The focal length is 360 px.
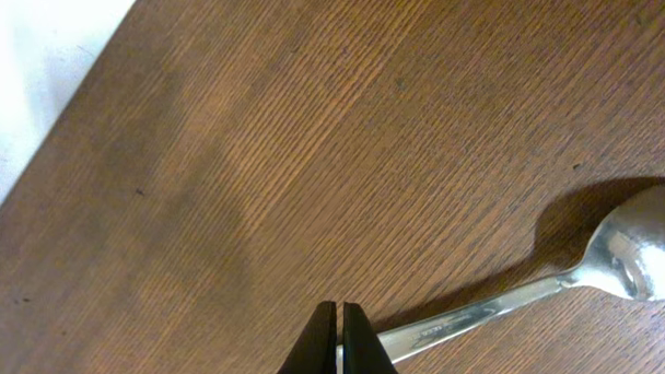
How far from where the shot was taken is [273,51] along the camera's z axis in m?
0.192

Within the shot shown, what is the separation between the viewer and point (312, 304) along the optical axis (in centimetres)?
18.3

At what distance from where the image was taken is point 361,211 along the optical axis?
0.178 meters

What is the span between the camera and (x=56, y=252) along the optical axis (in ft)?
0.731

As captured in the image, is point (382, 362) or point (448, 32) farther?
point (448, 32)

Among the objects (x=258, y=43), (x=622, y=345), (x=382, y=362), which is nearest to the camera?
(x=382, y=362)

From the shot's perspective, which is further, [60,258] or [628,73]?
[60,258]

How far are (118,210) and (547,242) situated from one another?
0.762 ft

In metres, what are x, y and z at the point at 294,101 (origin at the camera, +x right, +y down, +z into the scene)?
(-0.020, -0.045, 0.188)

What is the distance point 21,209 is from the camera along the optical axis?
0.230m

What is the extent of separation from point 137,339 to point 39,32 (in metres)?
0.189

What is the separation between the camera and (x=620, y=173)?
15.2 cm

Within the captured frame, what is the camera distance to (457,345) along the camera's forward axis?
6.52 inches

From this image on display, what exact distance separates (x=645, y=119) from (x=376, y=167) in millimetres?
117

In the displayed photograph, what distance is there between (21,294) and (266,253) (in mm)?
173

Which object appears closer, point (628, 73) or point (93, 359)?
point (628, 73)

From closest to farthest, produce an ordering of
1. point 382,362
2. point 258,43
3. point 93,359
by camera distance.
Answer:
point 382,362
point 258,43
point 93,359

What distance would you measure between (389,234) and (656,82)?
0.433 feet

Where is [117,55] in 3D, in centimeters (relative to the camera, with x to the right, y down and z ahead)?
(-13.1, -8.0, 21.6)

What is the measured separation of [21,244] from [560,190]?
0.314 metres

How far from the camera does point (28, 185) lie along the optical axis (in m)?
0.229

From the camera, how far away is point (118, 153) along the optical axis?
0.702 feet

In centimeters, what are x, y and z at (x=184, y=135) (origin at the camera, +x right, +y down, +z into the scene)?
(-8.5, -3.0, 20.3)
